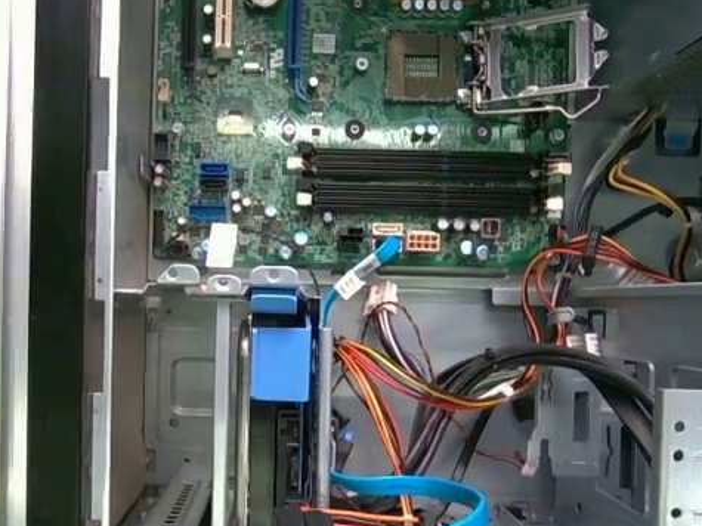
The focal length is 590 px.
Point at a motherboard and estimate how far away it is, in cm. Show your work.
Location: (345, 105)
Edge pixels: (154, 102), (568, 110)
Span in pixels = √((568 - 154)² + (110 - 102)²) = 414 px
Actual span ≈ 23.7 cm
Depth = focal length × actual span / span in pixels = 590 × 23.7 / 414 = 33.8 cm
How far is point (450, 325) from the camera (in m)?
0.356
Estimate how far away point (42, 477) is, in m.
0.195
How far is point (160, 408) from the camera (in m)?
0.365
